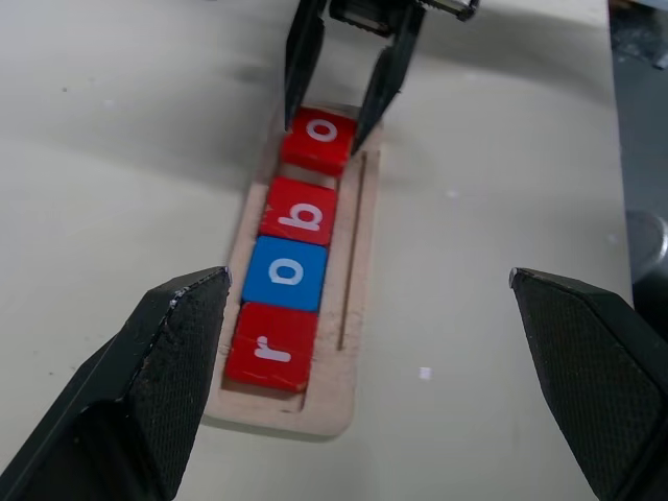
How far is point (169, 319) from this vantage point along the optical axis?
0.071 meters

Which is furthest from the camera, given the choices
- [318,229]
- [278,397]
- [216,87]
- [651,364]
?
[216,87]

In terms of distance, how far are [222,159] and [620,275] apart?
206 millimetres

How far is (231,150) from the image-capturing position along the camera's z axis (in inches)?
8.32

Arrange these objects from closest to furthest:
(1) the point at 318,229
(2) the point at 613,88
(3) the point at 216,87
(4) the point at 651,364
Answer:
(4) the point at 651,364
(1) the point at 318,229
(3) the point at 216,87
(2) the point at 613,88

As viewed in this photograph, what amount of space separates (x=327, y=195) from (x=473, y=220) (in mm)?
74

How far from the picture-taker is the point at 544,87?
0.259 meters

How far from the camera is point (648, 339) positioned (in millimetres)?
65

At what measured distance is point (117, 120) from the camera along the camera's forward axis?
0.696 ft

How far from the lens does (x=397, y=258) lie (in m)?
0.191

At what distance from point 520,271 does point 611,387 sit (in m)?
0.036

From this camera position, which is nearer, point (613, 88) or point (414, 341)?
point (414, 341)

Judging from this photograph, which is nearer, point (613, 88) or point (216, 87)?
point (216, 87)

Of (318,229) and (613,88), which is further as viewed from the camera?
(613,88)

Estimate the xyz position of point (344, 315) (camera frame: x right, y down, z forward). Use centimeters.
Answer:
(0.5, 2.7, 17.2)

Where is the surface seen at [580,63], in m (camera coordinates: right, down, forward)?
(0.167, -0.128, 0.275)

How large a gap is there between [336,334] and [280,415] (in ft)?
0.124

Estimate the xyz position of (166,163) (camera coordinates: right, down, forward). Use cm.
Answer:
(-8.3, -4.4, 20.3)

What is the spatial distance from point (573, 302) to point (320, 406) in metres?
0.105

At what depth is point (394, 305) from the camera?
18.0 cm

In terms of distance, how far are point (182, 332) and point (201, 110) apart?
0.178 m

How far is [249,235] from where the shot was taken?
18.5 centimetres

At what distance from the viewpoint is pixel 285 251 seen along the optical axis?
0.179 m
